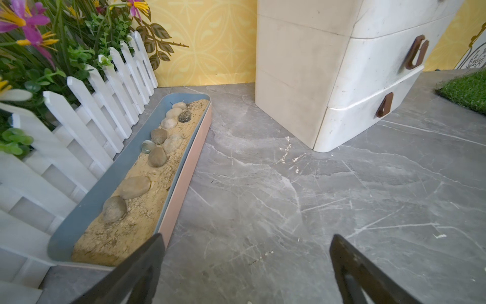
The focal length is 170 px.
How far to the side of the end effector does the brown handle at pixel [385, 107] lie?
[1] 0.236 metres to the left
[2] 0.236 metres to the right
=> 2
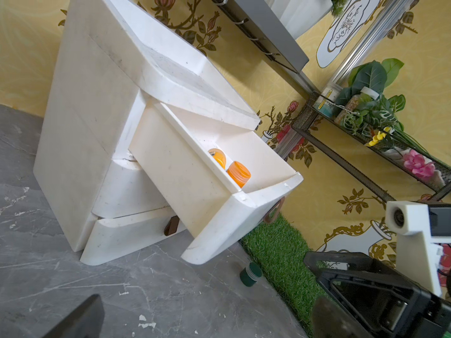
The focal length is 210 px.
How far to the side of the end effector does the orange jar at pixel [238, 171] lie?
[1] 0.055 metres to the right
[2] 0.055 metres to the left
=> 1
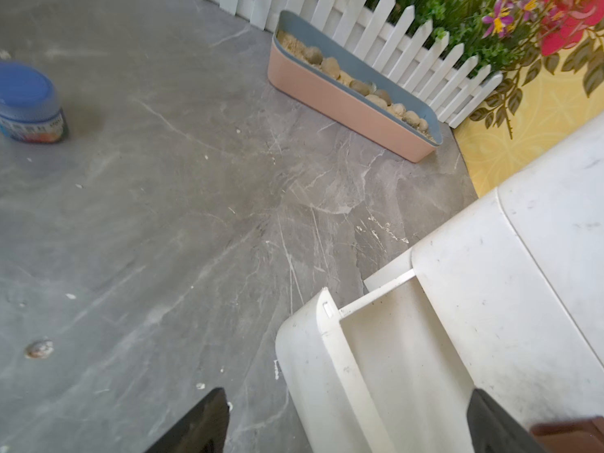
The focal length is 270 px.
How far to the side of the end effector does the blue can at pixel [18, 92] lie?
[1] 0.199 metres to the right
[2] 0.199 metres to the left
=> 2
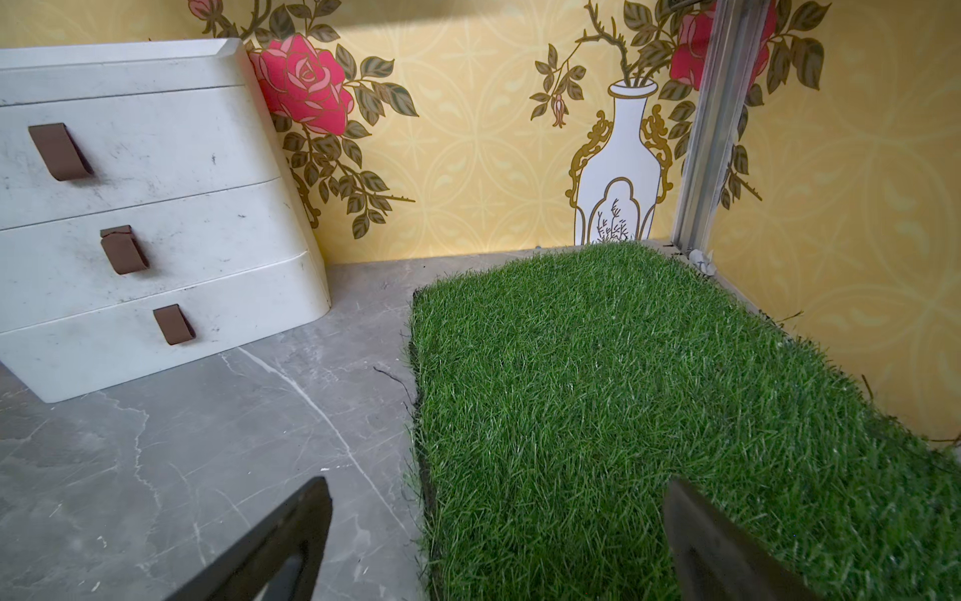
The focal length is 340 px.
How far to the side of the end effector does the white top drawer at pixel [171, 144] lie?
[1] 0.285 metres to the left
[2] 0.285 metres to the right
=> 1
